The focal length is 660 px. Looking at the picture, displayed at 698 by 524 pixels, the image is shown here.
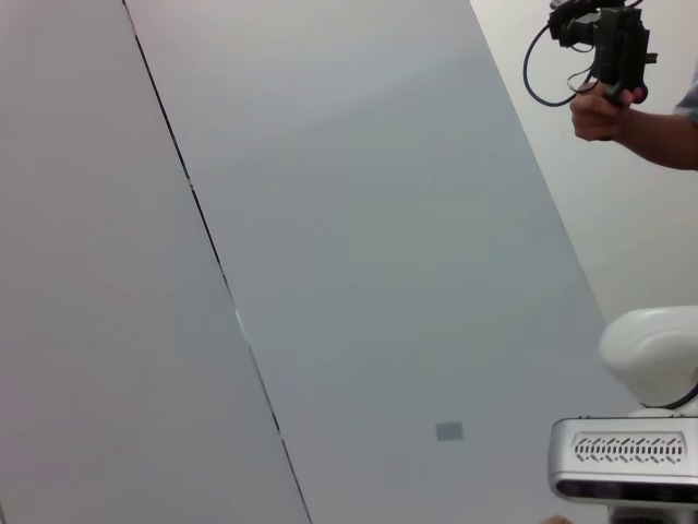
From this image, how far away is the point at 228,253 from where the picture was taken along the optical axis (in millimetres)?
821

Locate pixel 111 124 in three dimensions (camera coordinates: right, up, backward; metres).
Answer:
(-0.263, 0.160, -0.765)

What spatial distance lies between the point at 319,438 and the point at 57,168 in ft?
1.38

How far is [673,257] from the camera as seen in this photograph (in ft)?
6.09

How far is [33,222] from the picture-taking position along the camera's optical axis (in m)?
0.62

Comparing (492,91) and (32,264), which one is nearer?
(32,264)

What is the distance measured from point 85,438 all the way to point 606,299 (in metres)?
1.64

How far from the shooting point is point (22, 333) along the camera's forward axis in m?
0.57

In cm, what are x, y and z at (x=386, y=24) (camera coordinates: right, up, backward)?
(5.2, 27.9, -77.4)

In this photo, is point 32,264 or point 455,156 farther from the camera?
point 455,156

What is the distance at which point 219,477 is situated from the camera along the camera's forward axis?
28.03 inches

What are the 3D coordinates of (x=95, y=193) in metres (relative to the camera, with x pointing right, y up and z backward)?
(-0.259, 0.075, -0.705)

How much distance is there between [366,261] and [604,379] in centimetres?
29.3

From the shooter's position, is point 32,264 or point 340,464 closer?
point 32,264

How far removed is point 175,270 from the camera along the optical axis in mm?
764

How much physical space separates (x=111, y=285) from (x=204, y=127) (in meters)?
0.25

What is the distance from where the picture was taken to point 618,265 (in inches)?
74.37

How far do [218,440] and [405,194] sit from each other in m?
0.35

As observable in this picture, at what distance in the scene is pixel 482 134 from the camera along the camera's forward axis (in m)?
0.76

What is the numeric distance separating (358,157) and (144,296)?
29.0 cm

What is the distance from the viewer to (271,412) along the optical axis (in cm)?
80.9
